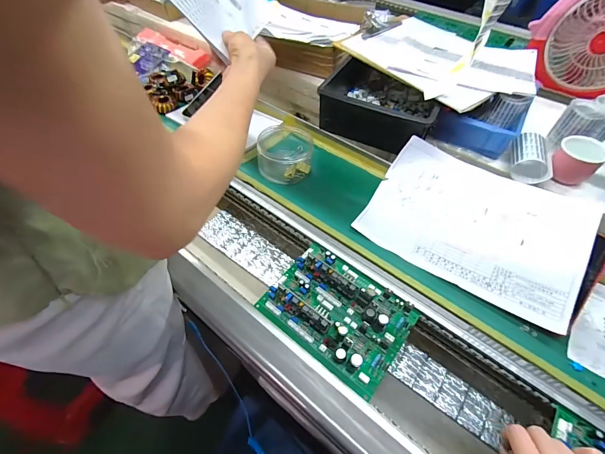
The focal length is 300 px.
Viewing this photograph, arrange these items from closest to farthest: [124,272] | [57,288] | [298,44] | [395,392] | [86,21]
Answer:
[86,21] < [57,288] < [124,272] < [395,392] < [298,44]

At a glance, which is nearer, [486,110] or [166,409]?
[486,110]

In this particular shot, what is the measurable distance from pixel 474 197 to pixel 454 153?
104mm

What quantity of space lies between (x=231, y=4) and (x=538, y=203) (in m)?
0.536

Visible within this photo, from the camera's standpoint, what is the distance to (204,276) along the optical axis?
404mm

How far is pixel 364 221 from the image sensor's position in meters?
0.484

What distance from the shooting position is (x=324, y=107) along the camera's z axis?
542 millimetres

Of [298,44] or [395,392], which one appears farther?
[298,44]

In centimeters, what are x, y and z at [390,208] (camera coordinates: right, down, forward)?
(14.4, -3.1, 49.5)

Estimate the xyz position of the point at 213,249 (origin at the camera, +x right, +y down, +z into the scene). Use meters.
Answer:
(-0.165, 0.042, 0.562)

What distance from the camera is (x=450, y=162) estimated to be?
0.503 metres

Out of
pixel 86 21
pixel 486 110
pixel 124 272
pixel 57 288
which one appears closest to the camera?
pixel 86 21

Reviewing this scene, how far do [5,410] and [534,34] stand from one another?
1.457 metres

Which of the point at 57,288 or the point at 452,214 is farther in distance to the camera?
the point at 452,214

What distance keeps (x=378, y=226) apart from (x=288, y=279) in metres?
0.169

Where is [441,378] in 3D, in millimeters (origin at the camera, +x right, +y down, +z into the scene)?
(204, 223, 444)

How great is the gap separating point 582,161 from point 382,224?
1.020ft

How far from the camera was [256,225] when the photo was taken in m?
0.596

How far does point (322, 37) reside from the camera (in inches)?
26.06

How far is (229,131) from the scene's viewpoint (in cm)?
25.6

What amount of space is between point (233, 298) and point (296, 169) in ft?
0.841

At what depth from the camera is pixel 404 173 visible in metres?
0.512

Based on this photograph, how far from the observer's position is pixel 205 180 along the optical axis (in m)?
0.210
